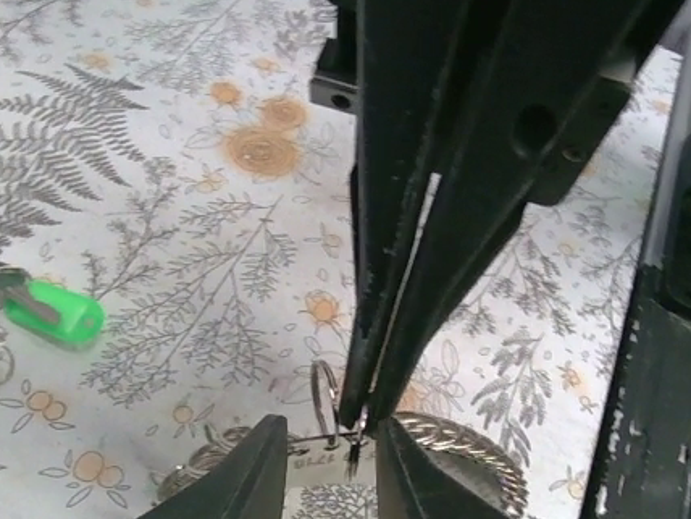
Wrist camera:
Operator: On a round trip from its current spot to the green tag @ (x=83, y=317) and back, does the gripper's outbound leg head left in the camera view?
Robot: Yes.
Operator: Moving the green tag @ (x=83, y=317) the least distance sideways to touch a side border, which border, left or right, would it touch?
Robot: Left.
